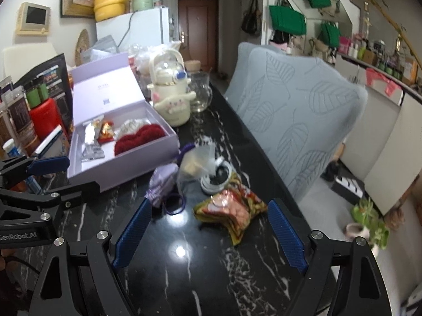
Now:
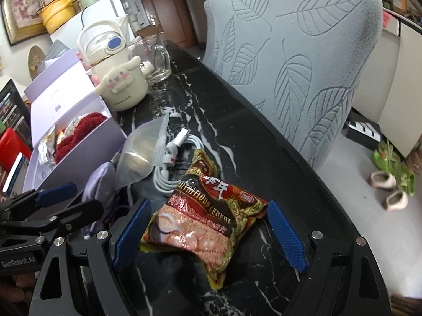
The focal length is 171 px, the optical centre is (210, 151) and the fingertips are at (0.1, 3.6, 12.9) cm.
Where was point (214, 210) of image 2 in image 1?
[242, 201]
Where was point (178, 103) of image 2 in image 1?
[213, 135]
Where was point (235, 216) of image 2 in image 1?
[250, 207]
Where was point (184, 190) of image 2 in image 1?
[231, 188]
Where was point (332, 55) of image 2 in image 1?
[323, 130]
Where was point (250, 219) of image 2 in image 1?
[256, 211]
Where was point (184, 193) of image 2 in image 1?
[231, 190]
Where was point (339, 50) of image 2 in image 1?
[327, 128]
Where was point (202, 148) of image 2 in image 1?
[232, 171]
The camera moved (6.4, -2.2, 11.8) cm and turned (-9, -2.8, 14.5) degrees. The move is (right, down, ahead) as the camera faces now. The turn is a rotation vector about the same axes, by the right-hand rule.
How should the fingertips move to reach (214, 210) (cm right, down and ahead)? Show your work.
Same point in image 1: (242, 201)
Lens distortion: small
With the camera's turn undone = (242, 201) rotated by (9, 2.8, -14.5) degrees = (258, 163)
Parallax in y = 163 - 210 = -47 px
Pixels from centre = 163 - 151 = 12 px
Depth = (focal length * move down - pixels from centre * move ahead) / parallax = (171 * (-2.2) - 12 * 11.8) / (-47) = (-376.2 - 141.6) / (-47) = -517.8 / (-47) = 11.0 cm
Right of the camera = (x - centre x) * depth / focal length = (214 - 210) * 11.0 / 171 = 0.3 cm
Down from the camera = (y - centre y) * depth / focal length = (210 - 151) * 11.0 / 171 = 3.8 cm
Offset = (right, down, depth) - fingertips = (0.3, 3.8, 11.0) - (0.1, 3.6, 12.9) = (0.2, 0.2, -1.9) cm
Between the fingers? yes
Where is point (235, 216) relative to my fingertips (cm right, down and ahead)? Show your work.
Same point in image 1: (250, 207)
Lens distortion: small
With the camera's turn undone = (250, 207) rotated by (9, 2.8, -14.5) degrees = (267, 167)
Parallax in y = 167 - 216 = -49 px
Pixels from centre = 167 - 151 = 16 px
Depth = (focal length * move down - pixels from centre * move ahead) / parallax = (171 * (-2.2) - 16 * 11.8) / (-49) = (-376.2 - 188.8) / (-49) = -565 / (-49) = 11.5 cm
Right of the camera ~ 1.8 cm
Down from the camera ~ 4.6 cm
Offset = (right, down, depth) - fingertips = (1.8, 4.6, 11.5) - (0.1, 3.6, 12.9) = (1.7, 1.0, -1.4) cm
Between the fingers? yes
